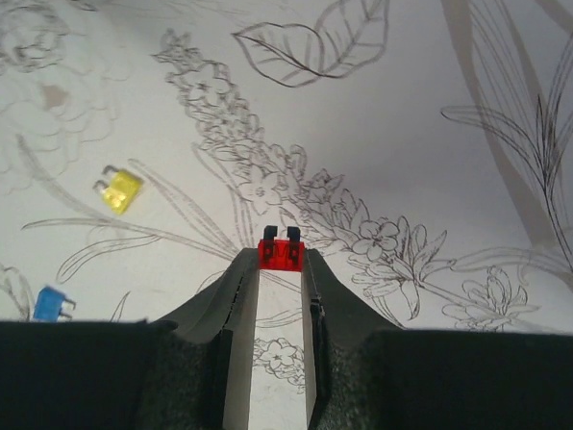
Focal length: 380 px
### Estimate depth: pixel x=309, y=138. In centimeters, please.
~17.4 cm.

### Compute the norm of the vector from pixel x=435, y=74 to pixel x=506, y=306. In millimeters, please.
~122 mm.

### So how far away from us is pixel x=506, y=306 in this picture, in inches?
~7.6 in.

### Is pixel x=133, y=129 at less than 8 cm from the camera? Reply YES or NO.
NO.

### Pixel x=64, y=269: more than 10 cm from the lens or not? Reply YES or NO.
YES.

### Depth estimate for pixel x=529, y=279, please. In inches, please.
~7.4 in.

